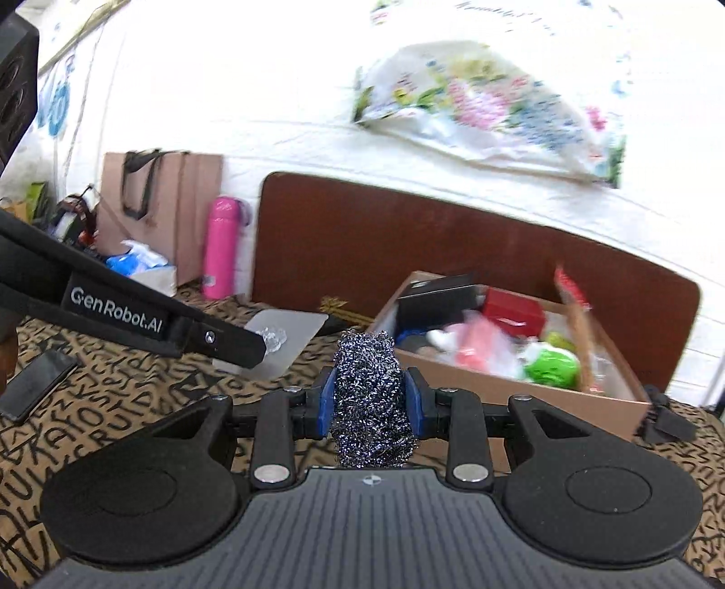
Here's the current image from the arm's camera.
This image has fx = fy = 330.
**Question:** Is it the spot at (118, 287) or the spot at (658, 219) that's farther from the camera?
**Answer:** the spot at (658, 219)

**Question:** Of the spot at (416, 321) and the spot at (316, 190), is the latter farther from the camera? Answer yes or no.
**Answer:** yes

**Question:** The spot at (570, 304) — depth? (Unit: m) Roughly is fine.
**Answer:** roughly 0.41 metres

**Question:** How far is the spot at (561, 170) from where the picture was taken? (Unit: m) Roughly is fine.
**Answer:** roughly 0.46 metres

